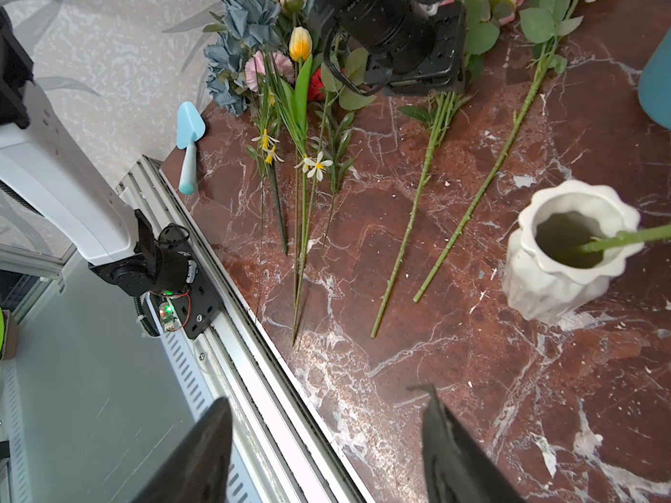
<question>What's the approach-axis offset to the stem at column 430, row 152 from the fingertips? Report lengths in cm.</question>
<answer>Still 33.0 cm.</answer>
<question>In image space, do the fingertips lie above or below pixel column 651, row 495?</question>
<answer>In the picture, the fingertips are above pixel column 651, row 495.</answer>
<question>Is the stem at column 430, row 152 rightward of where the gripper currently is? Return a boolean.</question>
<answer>True</answer>
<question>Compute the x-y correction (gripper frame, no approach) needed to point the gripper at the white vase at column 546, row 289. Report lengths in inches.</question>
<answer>You'd move 5.0 in right and 1.1 in down.</answer>
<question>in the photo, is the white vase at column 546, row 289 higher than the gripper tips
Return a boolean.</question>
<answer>True.</answer>
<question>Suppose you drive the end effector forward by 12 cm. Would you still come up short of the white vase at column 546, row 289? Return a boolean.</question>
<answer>False</answer>
